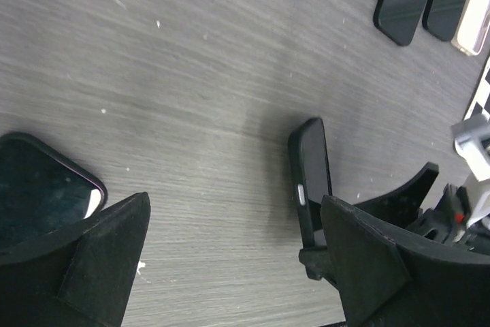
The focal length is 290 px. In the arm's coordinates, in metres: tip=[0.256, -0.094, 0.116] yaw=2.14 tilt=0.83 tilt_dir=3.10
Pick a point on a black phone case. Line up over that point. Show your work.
Black phone case: at (15, 135)
Where the gripper would land: (165, 162)
Offset right in the picture: about -0.095 m
Offset up in the picture: about 0.028 m
Picture right, in the arm's axes = (cos(yaw), sin(yaw)) = (cos(2.14), sin(2.14)) = (-0.539, 0.842)
Picture up, in the arm's axes = (-sin(yaw), cos(yaw)) = (-0.842, -0.539)
Move = offset right * picture right + offset up * picture up = -0.095 * (-0.539, 0.842) + 0.028 * (-0.842, -0.539) = (0.028, -0.095) m
Goal = tip + move = (0.256, -0.094) + (0.028, -0.095) = (0.284, -0.189) m
Distance to move = sqrt(0.028^2 + (-0.095)^2) = 0.099 m
Lined up before the move (within 0.02 m)? 0.099 >= 0.02, so no
